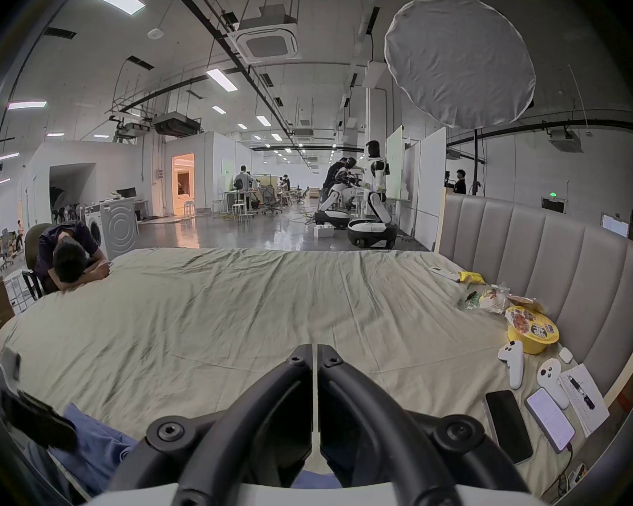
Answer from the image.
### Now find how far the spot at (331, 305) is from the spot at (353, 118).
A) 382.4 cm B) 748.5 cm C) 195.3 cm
B) 748.5 cm

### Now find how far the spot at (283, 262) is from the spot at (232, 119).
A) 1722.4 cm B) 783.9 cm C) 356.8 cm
B) 783.9 cm

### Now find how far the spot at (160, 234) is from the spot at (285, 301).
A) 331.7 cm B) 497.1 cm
B) 497.1 cm

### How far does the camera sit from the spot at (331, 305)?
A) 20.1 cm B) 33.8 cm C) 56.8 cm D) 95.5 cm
C) 56.8 cm

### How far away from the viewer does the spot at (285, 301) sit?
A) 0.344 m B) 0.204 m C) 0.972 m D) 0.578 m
D) 0.578 m

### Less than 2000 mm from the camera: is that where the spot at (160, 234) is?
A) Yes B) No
B) No

